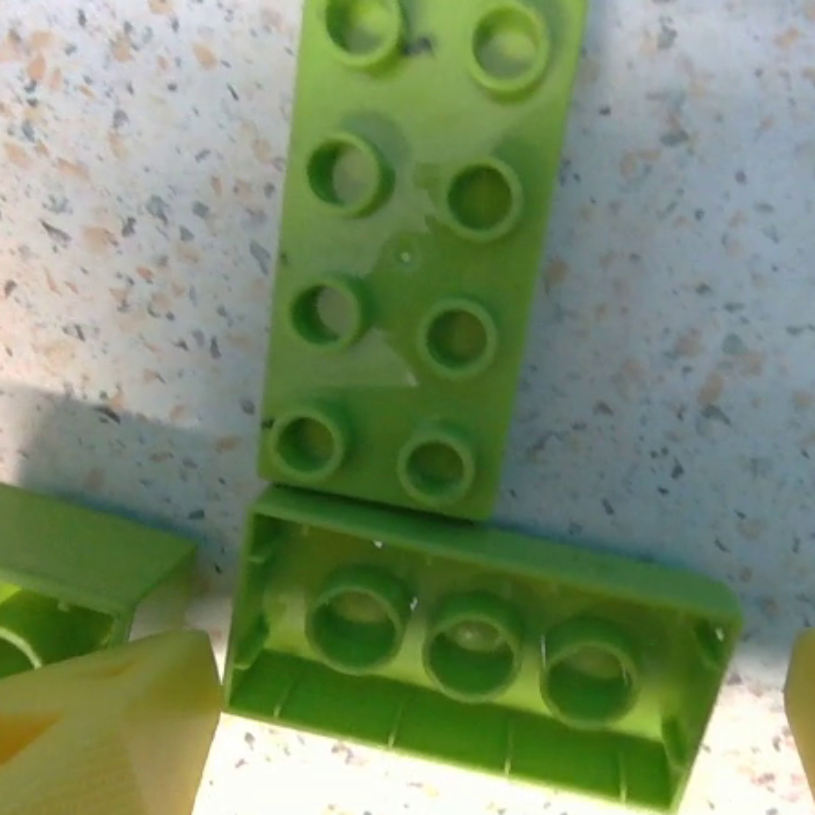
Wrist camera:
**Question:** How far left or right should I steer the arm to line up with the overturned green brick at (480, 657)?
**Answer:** left 0.1 inches

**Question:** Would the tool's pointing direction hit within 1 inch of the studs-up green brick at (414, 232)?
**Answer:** no

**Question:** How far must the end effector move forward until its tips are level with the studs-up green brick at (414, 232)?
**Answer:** 0.7 inches

